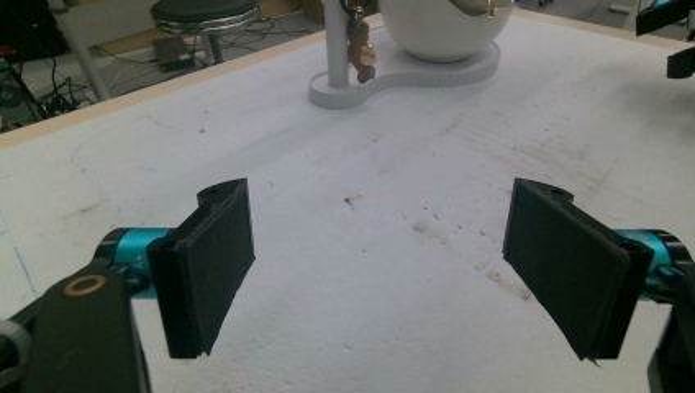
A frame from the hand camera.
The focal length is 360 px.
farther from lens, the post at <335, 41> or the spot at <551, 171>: The post at <335, 41>.
